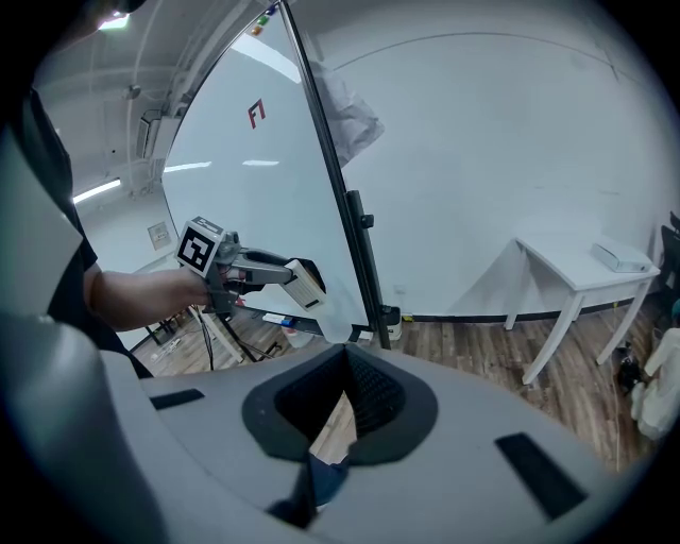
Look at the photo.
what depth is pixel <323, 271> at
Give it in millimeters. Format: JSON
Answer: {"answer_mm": 373}
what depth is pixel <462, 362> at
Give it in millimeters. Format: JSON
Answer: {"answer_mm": 907}
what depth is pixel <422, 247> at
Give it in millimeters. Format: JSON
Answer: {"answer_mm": 1079}
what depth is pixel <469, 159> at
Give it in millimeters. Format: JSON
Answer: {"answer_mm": 706}
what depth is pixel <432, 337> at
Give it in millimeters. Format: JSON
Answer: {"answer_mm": 1195}
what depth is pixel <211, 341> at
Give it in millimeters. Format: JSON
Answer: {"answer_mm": 1879}
